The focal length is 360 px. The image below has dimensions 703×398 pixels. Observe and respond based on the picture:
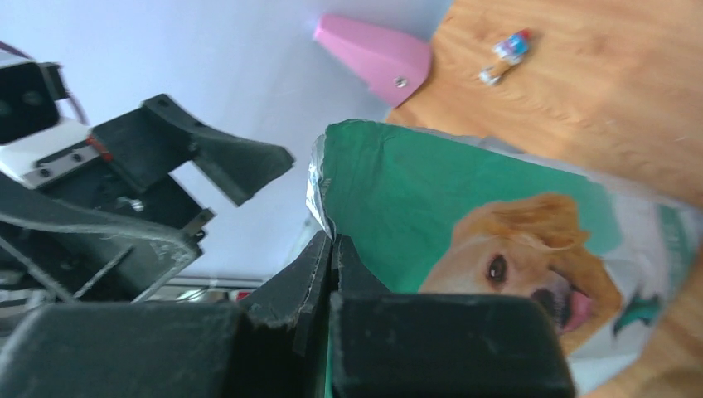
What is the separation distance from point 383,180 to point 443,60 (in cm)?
53.0

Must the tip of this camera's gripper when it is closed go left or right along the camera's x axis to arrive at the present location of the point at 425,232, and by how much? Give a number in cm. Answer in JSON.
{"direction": "right", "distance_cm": 4.3}

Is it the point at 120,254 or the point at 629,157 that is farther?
the point at 629,157

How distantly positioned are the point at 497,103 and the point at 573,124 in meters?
0.116

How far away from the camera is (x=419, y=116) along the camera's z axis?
0.641 m

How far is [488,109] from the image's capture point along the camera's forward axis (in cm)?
52.3

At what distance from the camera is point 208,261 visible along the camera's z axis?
0.859 metres

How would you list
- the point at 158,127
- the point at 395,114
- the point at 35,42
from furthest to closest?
the point at 395,114 → the point at 35,42 → the point at 158,127

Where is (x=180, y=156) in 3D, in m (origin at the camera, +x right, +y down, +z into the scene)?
(-0.123, -0.030, 0.260)

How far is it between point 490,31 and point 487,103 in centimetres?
11.8

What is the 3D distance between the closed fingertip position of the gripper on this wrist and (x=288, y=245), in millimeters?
801

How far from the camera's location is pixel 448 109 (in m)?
0.585

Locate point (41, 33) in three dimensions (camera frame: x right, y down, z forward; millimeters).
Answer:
(-425, -226, 488)

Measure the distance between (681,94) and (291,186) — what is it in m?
0.662

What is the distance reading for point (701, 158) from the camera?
32.5 centimetres

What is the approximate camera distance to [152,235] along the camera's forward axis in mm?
156

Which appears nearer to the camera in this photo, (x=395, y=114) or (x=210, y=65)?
(x=210, y=65)

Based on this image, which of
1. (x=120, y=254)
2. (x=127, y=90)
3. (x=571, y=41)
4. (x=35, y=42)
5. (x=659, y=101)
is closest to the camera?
(x=120, y=254)

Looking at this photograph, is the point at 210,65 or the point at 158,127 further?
the point at 210,65

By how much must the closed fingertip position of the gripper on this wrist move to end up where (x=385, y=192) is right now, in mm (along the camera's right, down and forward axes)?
(23, -20, 13)

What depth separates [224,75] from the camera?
0.611m

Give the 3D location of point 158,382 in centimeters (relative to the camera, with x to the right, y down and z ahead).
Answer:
(-1.6, 1.5, 2.9)

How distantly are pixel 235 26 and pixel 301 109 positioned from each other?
0.189 m

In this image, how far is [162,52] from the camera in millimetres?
556

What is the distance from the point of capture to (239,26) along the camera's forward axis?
0.575 metres

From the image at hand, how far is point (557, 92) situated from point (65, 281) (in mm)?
516

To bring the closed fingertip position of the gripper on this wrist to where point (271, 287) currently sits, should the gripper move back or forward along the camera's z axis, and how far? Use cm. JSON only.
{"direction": "back", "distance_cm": 6.2}
